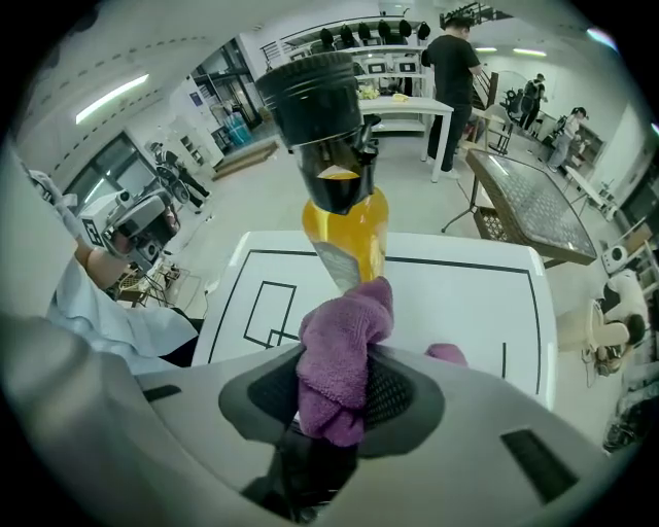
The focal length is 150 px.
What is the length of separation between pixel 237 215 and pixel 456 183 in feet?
8.995

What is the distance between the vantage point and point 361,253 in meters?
0.097

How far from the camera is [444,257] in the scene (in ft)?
0.649

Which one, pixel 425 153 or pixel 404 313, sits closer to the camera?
pixel 404 313

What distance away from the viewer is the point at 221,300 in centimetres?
25.8

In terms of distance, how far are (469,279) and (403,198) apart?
1450 millimetres

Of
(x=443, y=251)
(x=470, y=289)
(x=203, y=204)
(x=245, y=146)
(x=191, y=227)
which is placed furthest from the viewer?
(x=245, y=146)

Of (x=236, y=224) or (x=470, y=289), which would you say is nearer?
(x=470, y=289)

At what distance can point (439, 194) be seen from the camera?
4.240 ft

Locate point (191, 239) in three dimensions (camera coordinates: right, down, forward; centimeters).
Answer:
(-233.8, -46.9, 201.1)

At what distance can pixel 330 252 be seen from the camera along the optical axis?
0.103 metres

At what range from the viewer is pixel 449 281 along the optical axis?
0.182m

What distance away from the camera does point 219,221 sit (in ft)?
6.405

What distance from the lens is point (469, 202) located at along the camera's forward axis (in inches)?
46.16

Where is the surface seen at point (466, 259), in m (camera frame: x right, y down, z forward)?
(0.196, -0.012, 0.187)

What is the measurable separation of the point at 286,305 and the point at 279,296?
0.77 inches

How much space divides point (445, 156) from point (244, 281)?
6.464ft
